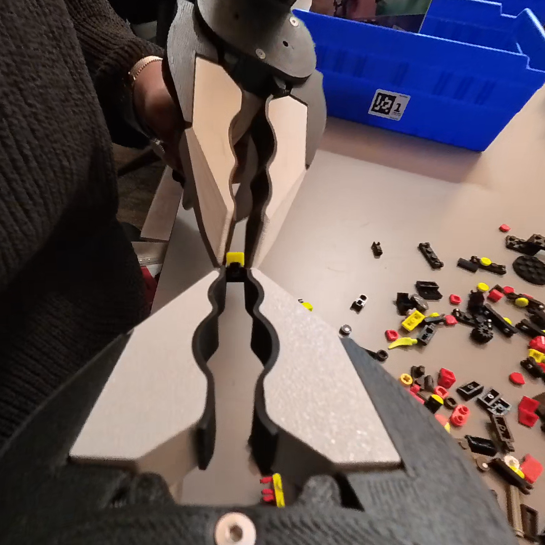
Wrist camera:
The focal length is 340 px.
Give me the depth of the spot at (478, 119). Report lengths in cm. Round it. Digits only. 44
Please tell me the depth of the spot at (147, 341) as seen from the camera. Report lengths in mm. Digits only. 87
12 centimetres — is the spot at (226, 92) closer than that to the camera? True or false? false
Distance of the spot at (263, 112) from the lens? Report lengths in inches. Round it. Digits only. 7
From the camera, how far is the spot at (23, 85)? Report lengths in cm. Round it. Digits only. 12
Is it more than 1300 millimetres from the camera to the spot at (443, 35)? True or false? false
